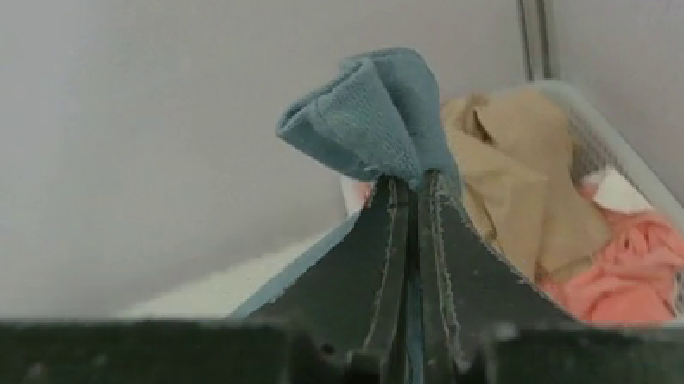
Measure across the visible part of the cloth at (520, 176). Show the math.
Real size ≈ 16.5 cm
Endpoints: (490, 97), (561, 279)
Size in the image = √((561 - 490)² + (279 - 97)²) = 195 px
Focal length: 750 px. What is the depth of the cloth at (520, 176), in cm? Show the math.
Depth = focal length · real size / size in the image = 750 · 16.5 / 195 = 63.5 cm
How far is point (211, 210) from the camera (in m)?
0.782
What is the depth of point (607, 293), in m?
0.584
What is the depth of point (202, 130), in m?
0.733
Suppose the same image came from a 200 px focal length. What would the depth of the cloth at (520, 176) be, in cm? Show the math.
Depth = focal length · real size / size in the image = 200 · 16.5 / 195 = 16.9 cm
